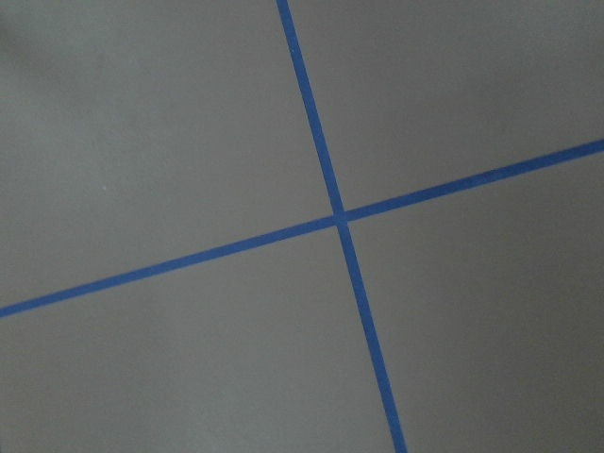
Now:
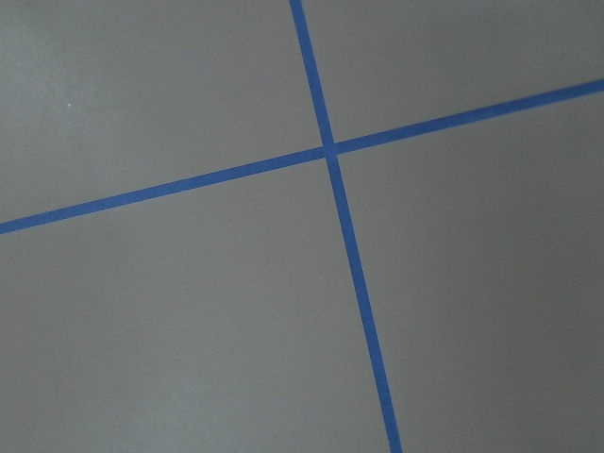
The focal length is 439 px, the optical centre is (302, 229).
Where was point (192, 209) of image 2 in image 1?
[214, 277]
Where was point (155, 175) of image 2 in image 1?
[180, 247]
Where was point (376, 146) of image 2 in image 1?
[385, 213]
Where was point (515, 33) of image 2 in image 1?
[519, 95]
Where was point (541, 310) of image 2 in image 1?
[565, 374]
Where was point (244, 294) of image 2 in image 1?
[265, 359]
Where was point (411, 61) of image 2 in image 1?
[415, 129]
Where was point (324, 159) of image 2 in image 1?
[335, 227]
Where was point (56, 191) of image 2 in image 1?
[93, 264]
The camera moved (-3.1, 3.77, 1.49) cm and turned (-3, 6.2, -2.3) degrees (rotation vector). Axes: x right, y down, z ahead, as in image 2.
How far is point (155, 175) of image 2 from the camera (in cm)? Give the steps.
In image 1: (180, 247)
Lens distortion: small
Without the rotation = (180, 247) rotated by (3, -6.2, 2.3) degrees = (127, 218)
Shift in y = 218 - 175 = 43 px
Pixels from centre = 218 - 229 = -11 px
Depth = (focal length × move down - pixels from centre × move ahead) / shift = (439 × 3.77 - (-11) × 1.49) / 43 = (1655.03 - (-16.39)) / 43 = 1671.42 / 43 = 38.9 cm
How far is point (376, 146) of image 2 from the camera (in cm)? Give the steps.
In image 1: (385, 213)
Lens distortion: small
Without the rotation = (385, 213) rotated by (3, -6.2, 2.3) degrees = (338, 193)
Shift in y = 193 - 146 = 47 px
Pixels from centre = 193 - 229 = -36 px
Depth = (focal length × move down - pixels from centre × move ahead) / shift = (439 × 3.77 - (-36) × 1.49) / 47 = (1655.03 - (-53.64)) / 47 = 1708.67 / 47 = 36.4 cm
